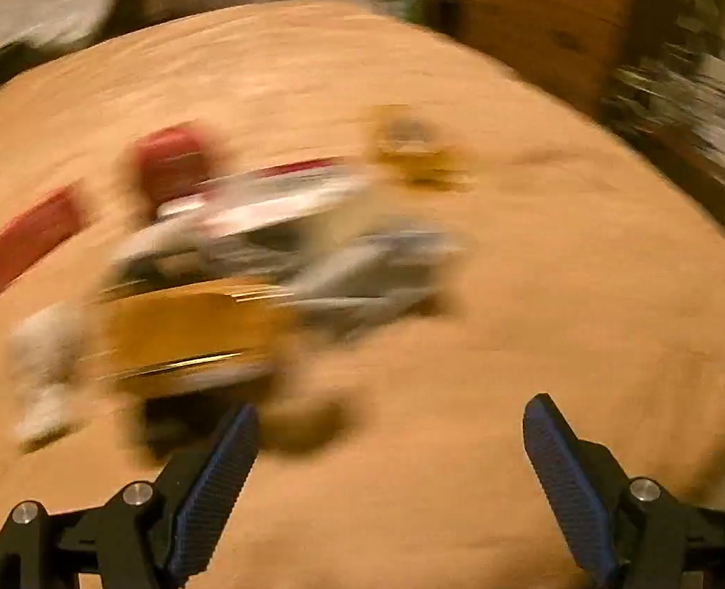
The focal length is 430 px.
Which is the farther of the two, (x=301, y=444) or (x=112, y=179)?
(x=112, y=179)

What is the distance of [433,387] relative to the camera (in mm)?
204

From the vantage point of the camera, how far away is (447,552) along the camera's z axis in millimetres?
151

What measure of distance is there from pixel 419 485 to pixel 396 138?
25.0cm

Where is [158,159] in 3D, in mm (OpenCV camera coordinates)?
(-142, -92, 261)

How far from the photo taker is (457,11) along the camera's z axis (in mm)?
1485

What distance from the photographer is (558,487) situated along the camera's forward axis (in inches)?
3.23

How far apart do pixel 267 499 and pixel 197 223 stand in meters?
0.151

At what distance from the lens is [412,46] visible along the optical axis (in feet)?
2.103

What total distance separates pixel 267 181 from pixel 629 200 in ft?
0.977

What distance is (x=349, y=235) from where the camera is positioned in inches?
8.95

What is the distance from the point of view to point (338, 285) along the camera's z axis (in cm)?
21.2

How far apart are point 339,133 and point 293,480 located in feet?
1.047

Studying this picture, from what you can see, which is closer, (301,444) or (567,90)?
(301,444)

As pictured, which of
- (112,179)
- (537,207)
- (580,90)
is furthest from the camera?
(580,90)

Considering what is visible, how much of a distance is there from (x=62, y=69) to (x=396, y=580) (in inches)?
47.30

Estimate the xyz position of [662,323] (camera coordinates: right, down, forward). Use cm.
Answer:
(18.9, 1.8, 22.3)

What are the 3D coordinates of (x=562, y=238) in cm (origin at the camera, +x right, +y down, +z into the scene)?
(14.1, -4.0, 27.9)

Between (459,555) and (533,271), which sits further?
(533,271)

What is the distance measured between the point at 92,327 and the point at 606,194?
40.1cm

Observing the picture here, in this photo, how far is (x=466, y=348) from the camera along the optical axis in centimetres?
22.0

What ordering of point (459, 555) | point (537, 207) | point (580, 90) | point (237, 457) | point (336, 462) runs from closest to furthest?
point (237, 457) < point (459, 555) < point (336, 462) < point (537, 207) < point (580, 90)

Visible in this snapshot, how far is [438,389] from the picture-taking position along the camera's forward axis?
203 mm
